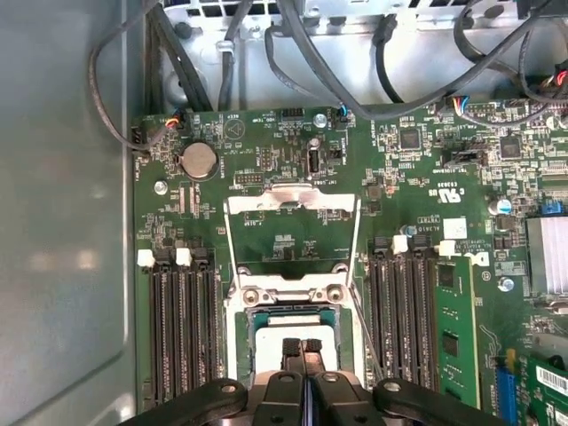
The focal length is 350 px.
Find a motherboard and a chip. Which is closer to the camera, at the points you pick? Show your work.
Motherboard: at (399, 241), depth: about 18.2 cm
Chip: at (509, 144), depth: about 20.2 cm
Comparison: 18.2 < 20.2
Closer to the camera: motherboard
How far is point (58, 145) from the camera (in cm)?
14.3
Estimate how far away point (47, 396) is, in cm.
13.1
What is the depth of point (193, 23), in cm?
22.2
